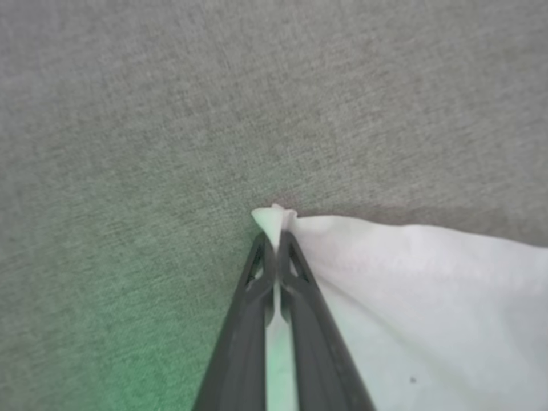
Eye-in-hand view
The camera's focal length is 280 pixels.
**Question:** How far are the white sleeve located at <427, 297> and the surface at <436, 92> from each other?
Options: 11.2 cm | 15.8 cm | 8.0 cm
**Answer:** 8.0 cm

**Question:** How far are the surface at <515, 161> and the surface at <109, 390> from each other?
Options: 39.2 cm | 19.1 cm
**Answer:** 19.1 cm

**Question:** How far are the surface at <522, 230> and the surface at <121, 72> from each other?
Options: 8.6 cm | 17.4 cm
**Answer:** 17.4 cm

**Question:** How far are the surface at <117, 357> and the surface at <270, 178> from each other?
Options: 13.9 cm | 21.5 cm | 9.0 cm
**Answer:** 9.0 cm

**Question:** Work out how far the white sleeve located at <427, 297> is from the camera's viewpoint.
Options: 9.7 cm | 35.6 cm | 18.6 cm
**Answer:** 9.7 cm

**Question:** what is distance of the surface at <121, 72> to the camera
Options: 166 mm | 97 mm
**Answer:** 97 mm

